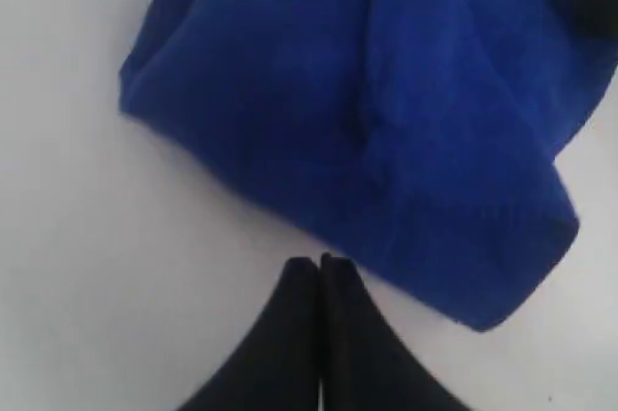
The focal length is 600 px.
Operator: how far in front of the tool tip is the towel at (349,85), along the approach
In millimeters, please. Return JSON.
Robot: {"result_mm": 129}
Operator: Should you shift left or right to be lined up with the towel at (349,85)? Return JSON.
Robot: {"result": "right"}
